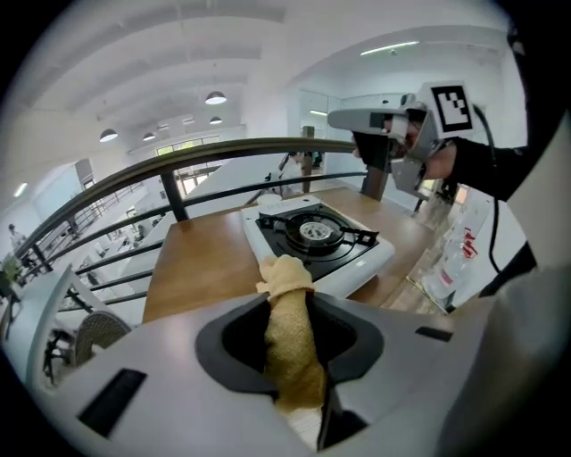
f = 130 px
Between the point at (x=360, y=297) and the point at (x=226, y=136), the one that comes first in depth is the point at (x=360, y=297).
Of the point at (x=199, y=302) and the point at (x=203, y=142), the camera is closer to the point at (x=199, y=302).
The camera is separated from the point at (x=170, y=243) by 38.2 cm.
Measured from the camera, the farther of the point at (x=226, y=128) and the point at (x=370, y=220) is the point at (x=226, y=128).
